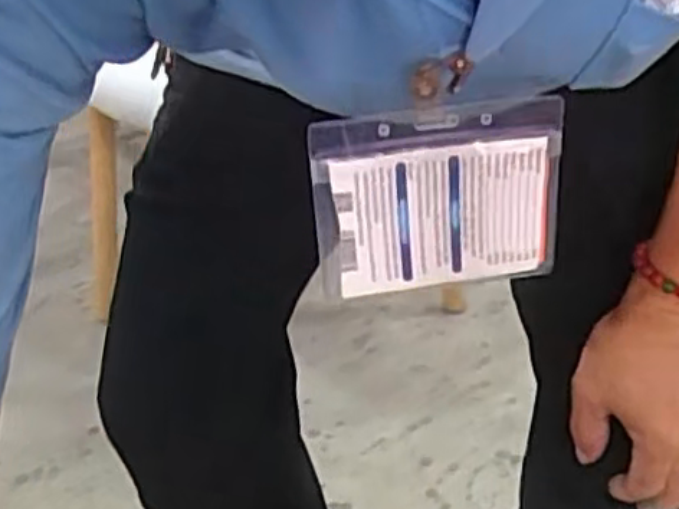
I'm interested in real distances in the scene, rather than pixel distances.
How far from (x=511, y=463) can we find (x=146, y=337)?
67.5 cm

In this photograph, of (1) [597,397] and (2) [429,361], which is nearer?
(1) [597,397]

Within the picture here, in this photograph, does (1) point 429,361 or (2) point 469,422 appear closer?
(2) point 469,422

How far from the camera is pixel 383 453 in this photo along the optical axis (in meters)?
1.19

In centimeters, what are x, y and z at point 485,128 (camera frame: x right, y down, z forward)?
(5.8, -5.0, 35.1)

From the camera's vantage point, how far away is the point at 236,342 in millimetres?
656

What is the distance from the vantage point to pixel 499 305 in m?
1.43

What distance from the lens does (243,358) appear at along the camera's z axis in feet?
2.17

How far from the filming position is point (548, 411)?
692 mm

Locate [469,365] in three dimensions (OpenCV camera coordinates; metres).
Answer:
(0.196, 0.168, 1.335)

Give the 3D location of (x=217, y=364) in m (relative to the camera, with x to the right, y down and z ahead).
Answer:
(-0.091, 0.082, 0.654)

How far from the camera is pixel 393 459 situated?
1181mm

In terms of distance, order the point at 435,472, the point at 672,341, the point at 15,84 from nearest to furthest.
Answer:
the point at 15,84, the point at 672,341, the point at 435,472

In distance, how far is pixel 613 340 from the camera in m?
0.53

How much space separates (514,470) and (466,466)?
6.0 cm

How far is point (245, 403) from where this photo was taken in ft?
2.20

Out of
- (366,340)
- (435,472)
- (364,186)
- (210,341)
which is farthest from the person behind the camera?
(366,340)

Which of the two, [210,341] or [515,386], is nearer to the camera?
[210,341]

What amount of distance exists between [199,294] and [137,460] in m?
0.14

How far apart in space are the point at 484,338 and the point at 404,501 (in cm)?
36.1

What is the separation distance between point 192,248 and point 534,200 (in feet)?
0.98

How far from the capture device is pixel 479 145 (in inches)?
14.00
